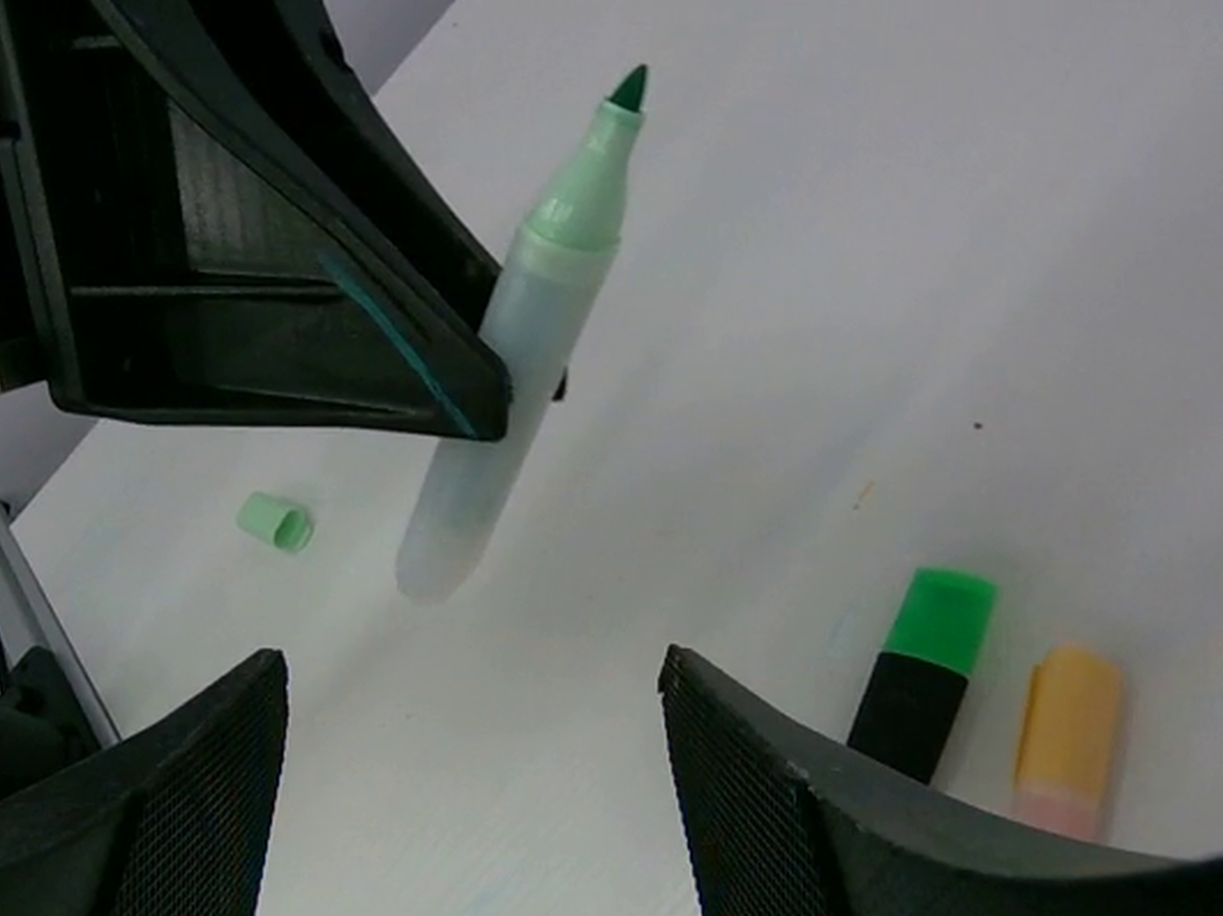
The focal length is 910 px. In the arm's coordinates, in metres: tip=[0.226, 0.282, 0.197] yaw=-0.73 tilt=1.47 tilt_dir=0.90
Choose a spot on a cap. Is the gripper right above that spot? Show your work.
Cap: pixel (942, 617)
Where the gripper would land: (772, 899)
Offset right in the image ≈ 0.071 m
Offset up in the image ≈ 0.073 m
Image right, in the arm's axes = (cos(yaw), sin(yaw)) = (cos(-0.73), sin(-0.73)) = (0.745, -0.667)
Image up, in the arm's axes = (-sin(yaw), cos(yaw)) = (0.667, 0.745)
Move = offset right · image right + offset up · image up = 0.071 · (0.745, -0.667) + 0.073 · (0.667, 0.745) = (0.102, 0.007) m
New position = tip + move = (0.226, 0.282) + (0.102, 0.007) = (0.328, 0.289) m
Length of the move = √(0.102² + 0.007²) = 0.102 m
Lined up (within 0.02 m)? 0.102 ≥ 0.02, so no
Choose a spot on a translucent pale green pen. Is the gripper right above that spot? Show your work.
Translucent pale green pen: pixel (564, 248)
Where the gripper would land: (772, 899)
Offset right in the image ≈ 0.036 m, ignoring height (the point only appears left of the landing spot because of the viewpoint)
Offset up in the image ≈ 0.047 m
Image right, in the arm's axes = (cos(yaw), sin(yaw)) = (cos(-0.73), sin(-0.73)) = (0.745, -0.667)
Image up, in the arm's axes = (-sin(yaw), cos(yaw)) = (0.667, 0.745)
Move = offset right · image right + offset up · image up = 0.036 · (0.745, -0.667) + 0.047 · (0.667, 0.745) = (0.058, 0.011) m
New position = tip + move = (0.226, 0.282) + (0.058, 0.011) = (0.284, 0.293) m
Length of the move = √(0.058² + 0.011²) = 0.059 m
Lined up (within 0.02 m)? 0.059 ≥ 0.02, so no
